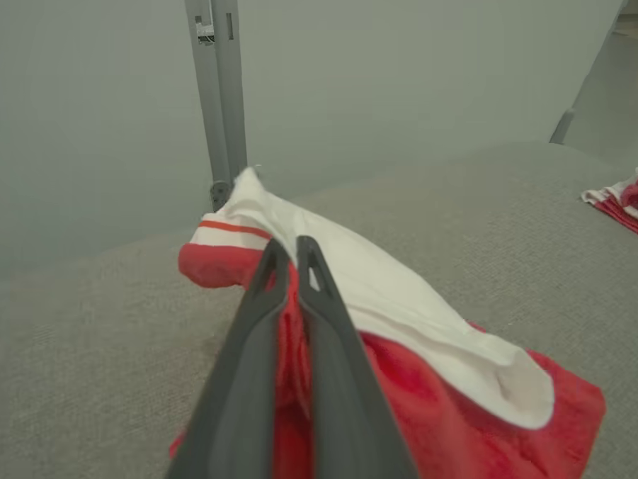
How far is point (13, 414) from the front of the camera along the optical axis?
159 mm

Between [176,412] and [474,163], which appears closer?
[176,412]

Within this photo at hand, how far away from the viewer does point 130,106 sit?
0.430m

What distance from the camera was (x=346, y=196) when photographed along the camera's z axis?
0.329 m

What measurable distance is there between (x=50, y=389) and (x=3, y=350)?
4.4 cm

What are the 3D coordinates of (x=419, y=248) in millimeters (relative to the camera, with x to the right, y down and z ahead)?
(79, 7, 281)

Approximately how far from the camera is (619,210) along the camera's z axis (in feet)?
1.120

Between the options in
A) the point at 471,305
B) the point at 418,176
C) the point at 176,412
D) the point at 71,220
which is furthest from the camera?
the point at 71,220

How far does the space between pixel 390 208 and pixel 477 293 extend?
103 millimetres

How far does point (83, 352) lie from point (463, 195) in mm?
337

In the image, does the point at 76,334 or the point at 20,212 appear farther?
the point at 20,212

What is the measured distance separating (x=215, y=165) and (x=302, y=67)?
0.211 m

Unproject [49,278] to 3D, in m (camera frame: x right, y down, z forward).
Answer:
(-0.193, 0.028, 0.226)

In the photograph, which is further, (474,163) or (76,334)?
(474,163)

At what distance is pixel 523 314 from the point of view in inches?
9.55

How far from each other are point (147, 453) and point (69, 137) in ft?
1.370

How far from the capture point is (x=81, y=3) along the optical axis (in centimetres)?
34.0

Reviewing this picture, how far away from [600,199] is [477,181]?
11.3 cm

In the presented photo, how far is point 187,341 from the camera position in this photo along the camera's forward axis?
20.7cm

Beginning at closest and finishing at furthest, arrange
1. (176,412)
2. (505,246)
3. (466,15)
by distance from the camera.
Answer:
(176,412)
(505,246)
(466,15)

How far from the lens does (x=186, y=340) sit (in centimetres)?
20.7

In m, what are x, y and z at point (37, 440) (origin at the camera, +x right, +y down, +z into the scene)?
(-0.139, 0.100, 0.154)

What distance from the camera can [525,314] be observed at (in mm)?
243
